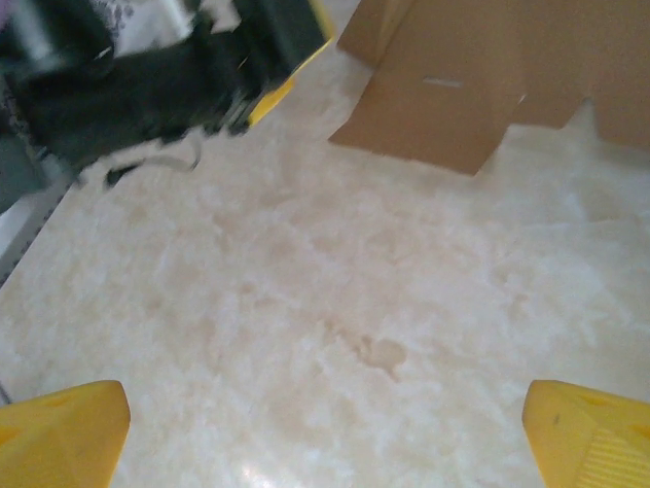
how far is it pixel (498, 170) to pixel (42, 11)
A) 25.7 inches
B) 12.5 inches
B
Let me know the depth of pixel (220, 455).
A) 7.1 inches
B) 48.5 inches
C) 25.6 inches
D) 13.5 inches
D
Compare the depth of pixel (411, 325) and pixel (501, 447); which is closer to the camera?
A) pixel (411, 325)
B) pixel (501, 447)
B
Estimate the distance from the camera to pixel (42, 11).
A) 4.2 inches
B) 2.4 inches
C) 7.6 inches
C
